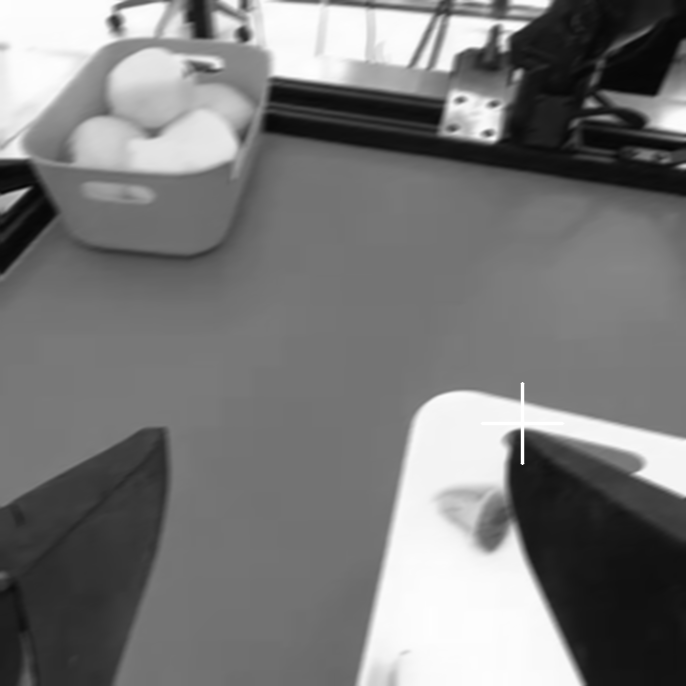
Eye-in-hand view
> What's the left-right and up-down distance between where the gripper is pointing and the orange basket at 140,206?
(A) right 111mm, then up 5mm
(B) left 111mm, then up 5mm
B
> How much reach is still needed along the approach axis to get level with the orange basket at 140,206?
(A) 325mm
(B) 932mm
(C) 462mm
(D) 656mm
A
